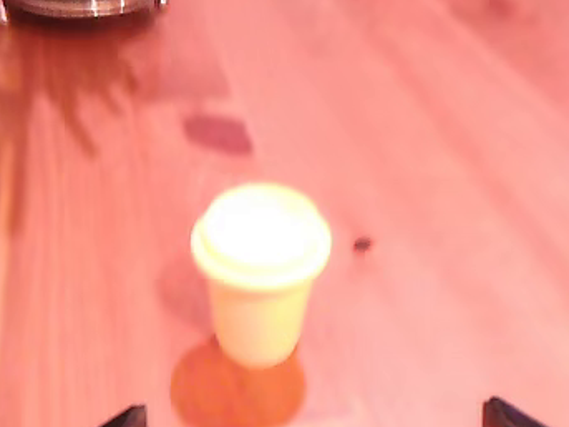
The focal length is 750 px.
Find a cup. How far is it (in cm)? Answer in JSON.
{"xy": [261, 240], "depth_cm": 19.0}
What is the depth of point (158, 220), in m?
0.27
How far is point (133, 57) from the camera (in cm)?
36.6
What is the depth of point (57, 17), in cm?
39.9
